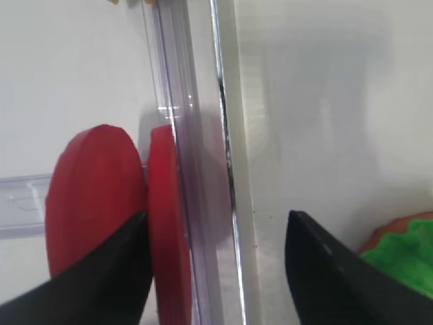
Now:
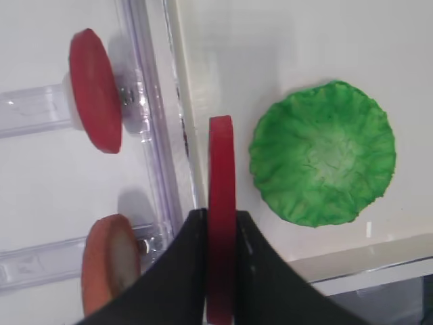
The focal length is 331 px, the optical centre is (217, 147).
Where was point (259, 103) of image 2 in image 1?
[358, 219]
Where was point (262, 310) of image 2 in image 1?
on the gripper
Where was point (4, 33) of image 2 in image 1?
[7, 101]
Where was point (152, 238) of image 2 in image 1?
out of view
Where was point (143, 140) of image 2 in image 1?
hidden
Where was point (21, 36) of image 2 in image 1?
[29, 107]
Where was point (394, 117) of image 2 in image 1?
out of view
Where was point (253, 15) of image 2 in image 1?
[361, 90]
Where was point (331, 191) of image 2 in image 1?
out of view
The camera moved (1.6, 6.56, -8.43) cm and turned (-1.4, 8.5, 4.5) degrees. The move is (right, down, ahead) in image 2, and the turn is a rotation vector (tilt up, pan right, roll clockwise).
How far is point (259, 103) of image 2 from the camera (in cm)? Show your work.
Same point in image 1: (358, 219)
Lens distortion: small
Without the rotation = (358, 219) rotated by (1.4, -8.5, -4.5) degrees = (307, 198)
Shift in y = 198 − 103 = 95 px
Pixels from centre = 198 − 147 = 51 px
Depth = (focal length × move down − pixels from centre × move ahead) / shift = (331 × 6.56 − 51 × (-8.43)) / 95 = (2171.36 − (-429.93)) / 95 = 2601.29 / 95 = 27.4 cm
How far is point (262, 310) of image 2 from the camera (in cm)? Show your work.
Same point in image 1: it moves with the camera, so can't triangulate
Depth ≈ 6.3 cm
